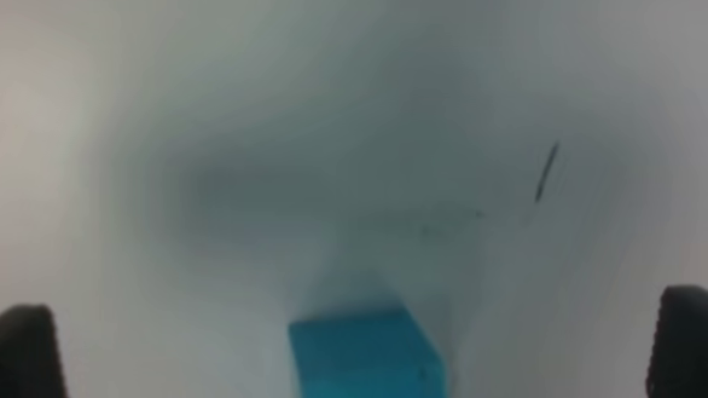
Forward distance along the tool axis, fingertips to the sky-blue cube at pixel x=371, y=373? 0.060 m
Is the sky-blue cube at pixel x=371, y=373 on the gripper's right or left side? right
